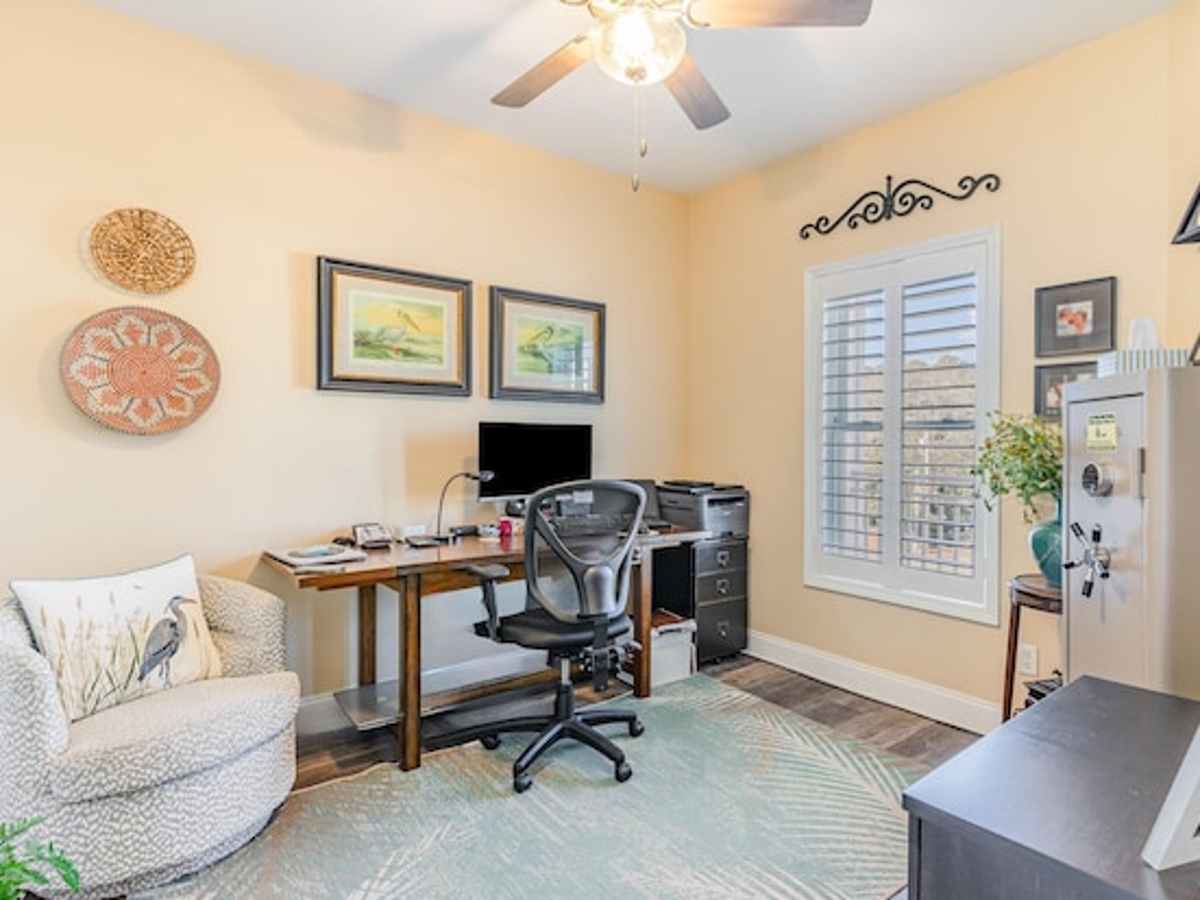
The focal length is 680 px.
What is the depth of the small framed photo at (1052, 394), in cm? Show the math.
Endpoints: (1033, 372), (1096, 372)
Actual span ≈ 25.6 cm
Span in the image = 1096 − 1033 = 63 px
Depth = focal length × actual span / span in the image = 680 × 25.6 / 63 = 276.3 cm
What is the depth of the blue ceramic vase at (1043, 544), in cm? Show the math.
Endpoints: (1058, 498), (1058, 589)
Actual span ≈ 31.6 cm
Span in the image = 589 − 498 = 91 px
Depth = focal length × actual span / span in the image = 680 × 31.6 / 91 = 236.1 cm
